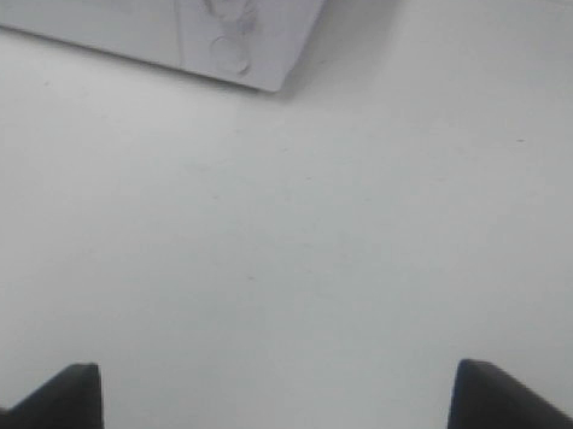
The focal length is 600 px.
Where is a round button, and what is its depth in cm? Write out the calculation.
Position in the image: (231, 52)
Edges: (211, 52), (250, 59)
Apparent size = √((250 − 211)² + (59 − 52)²) = 40 px
Real size ≈ 3.5 cm
Depth = focal length × real size / apparent size = 600 × 3.5 / 40 = 52.5 cm
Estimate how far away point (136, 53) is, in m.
0.55
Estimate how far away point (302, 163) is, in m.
0.52
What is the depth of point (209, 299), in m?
0.44
